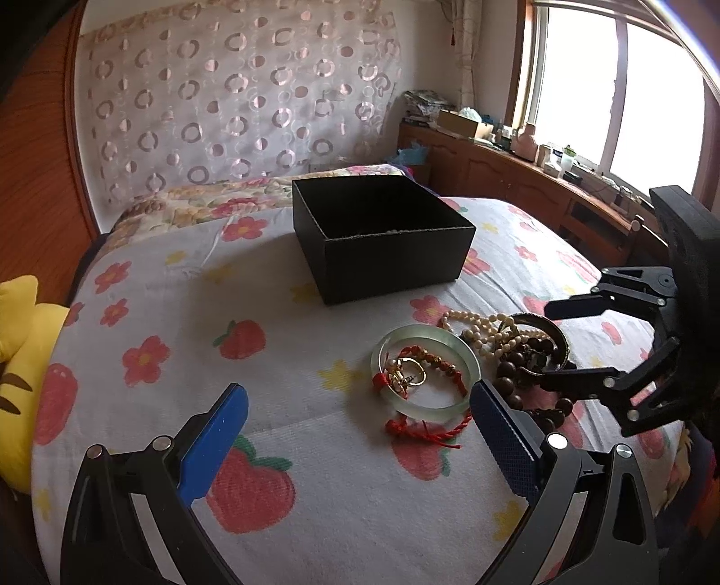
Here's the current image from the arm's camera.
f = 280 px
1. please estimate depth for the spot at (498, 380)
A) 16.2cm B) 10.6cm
A
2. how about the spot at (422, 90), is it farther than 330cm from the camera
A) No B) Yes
A
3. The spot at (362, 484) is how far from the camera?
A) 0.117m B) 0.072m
A
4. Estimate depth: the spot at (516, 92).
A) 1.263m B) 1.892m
A
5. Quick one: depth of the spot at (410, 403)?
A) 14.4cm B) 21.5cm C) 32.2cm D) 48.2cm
A
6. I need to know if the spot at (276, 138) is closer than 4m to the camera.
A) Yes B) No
A
